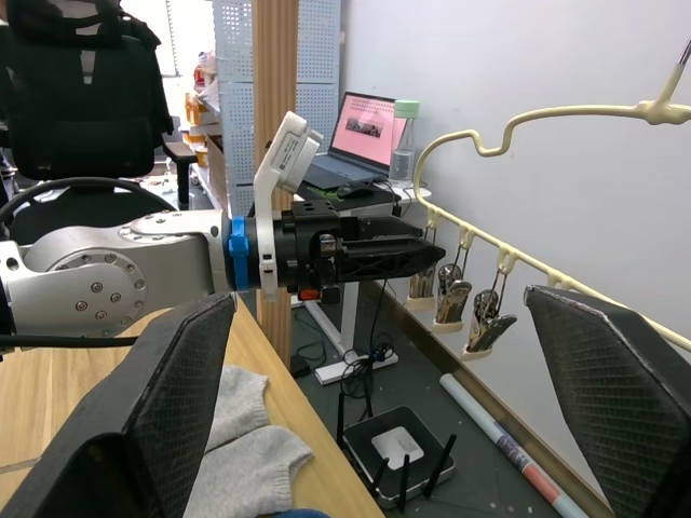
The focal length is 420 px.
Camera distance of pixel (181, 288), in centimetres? Approximately 26.4 cm.
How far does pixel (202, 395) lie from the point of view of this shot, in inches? Approximately 3.3 in.
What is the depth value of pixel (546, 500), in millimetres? Approximately 1033 mm.
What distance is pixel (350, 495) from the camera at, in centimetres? Approximately 37.0 cm.
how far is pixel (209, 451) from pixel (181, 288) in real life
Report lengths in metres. Approximately 0.204 m.
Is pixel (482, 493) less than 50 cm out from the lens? No.
